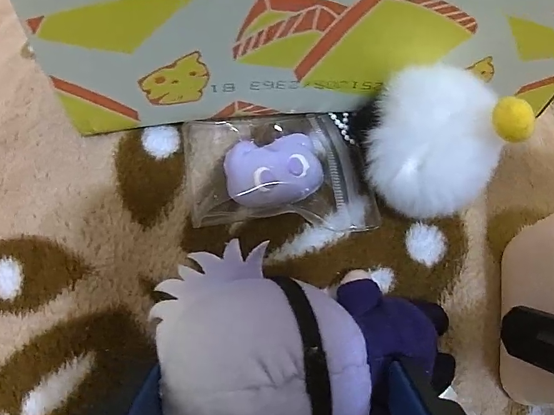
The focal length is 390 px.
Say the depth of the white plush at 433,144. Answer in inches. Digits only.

4.7

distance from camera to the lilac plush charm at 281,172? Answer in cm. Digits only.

15.0

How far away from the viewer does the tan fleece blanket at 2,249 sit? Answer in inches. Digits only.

5.5

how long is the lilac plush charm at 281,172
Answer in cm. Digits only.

3.9

